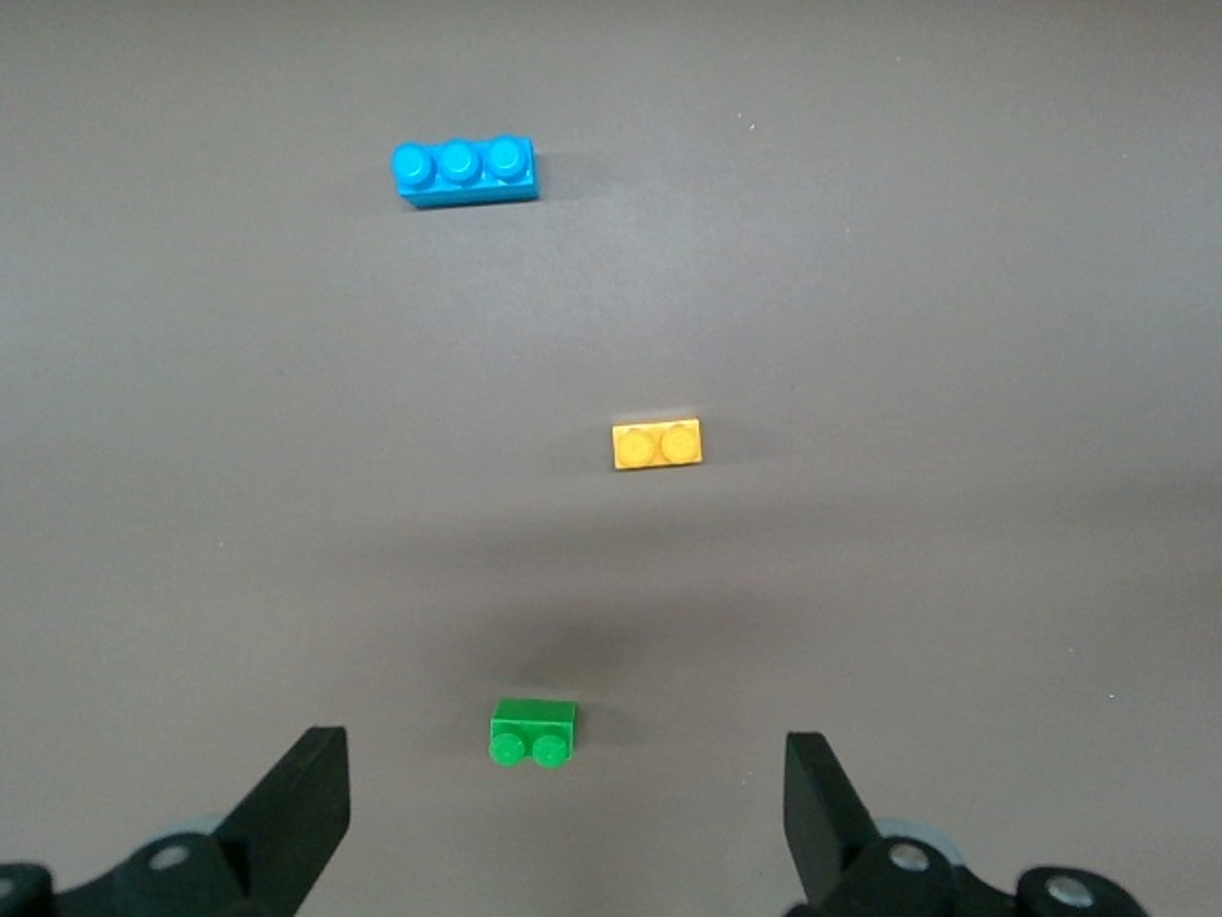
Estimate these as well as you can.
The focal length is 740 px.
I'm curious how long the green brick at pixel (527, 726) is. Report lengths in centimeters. around 6.2 cm
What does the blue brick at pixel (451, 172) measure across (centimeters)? around 4.6 cm
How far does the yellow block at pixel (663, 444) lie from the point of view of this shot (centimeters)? around 52.9 cm
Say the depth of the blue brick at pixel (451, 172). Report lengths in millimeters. around 491 mm
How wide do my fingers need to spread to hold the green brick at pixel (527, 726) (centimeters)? around 4.2 cm
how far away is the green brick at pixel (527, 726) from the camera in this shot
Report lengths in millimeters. around 559 mm
